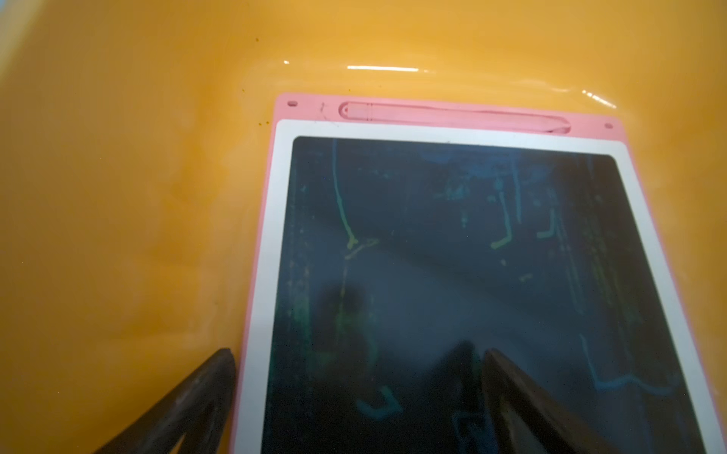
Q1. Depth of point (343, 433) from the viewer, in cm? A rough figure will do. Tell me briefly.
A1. The camera is separated from point (343, 433) by 8cm.

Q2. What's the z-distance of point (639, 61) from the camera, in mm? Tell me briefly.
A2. The estimated depth of point (639, 61) from the camera is 127mm.

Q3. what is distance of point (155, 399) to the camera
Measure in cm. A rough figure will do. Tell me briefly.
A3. In camera coordinates, point (155, 399) has a depth of 9cm.

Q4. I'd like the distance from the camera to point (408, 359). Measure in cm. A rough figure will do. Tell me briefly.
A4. In this image, the depth of point (408, 359) is roughly 9cm.

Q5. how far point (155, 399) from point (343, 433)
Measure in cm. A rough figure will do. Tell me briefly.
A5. The straight-line distance between point (155, 399) and point (343, 433) is 6cm.

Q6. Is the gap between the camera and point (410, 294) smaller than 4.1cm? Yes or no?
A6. No.

